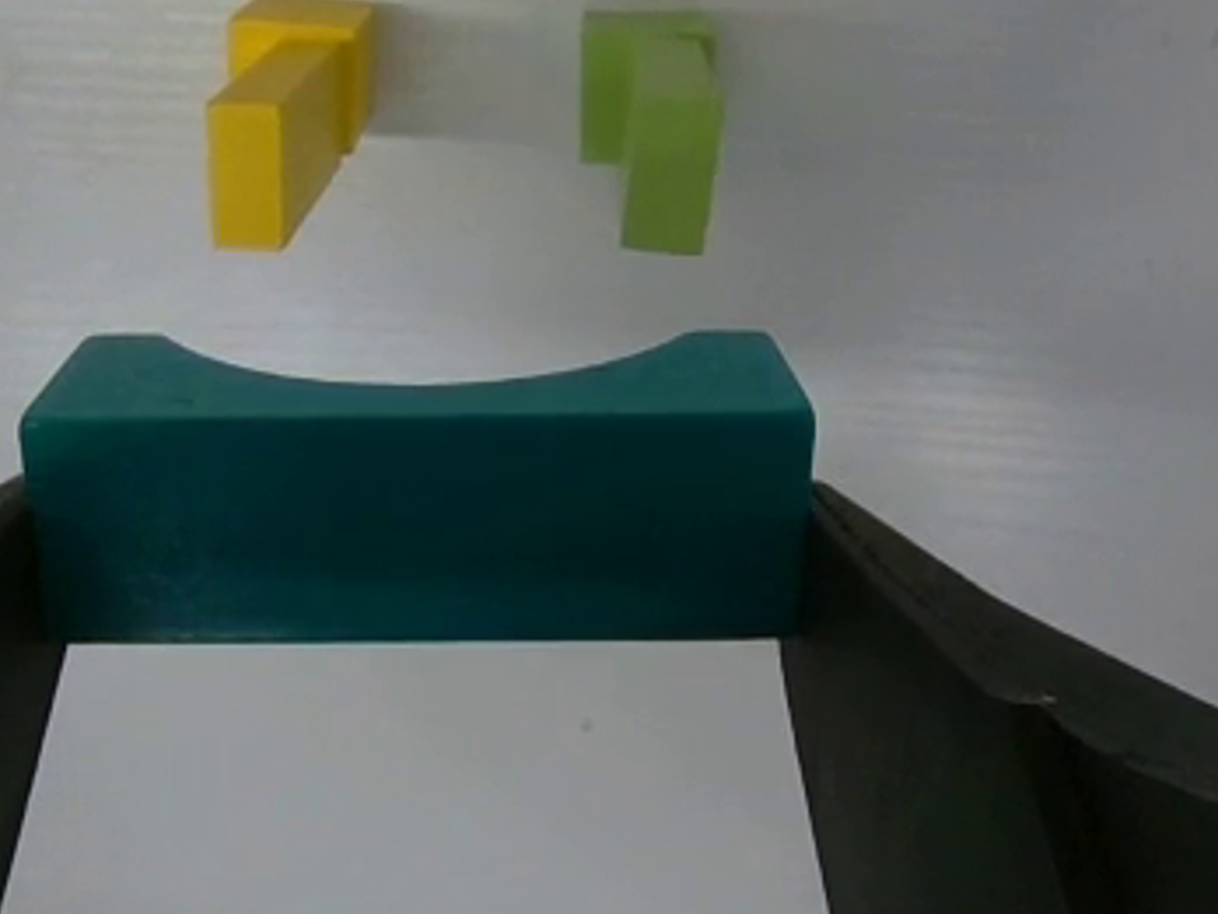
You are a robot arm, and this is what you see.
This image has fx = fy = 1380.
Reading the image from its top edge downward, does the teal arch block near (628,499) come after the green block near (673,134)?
Yes.
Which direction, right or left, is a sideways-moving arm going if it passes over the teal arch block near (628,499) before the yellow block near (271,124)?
Left.
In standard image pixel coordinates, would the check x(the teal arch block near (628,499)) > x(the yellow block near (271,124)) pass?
Yes.
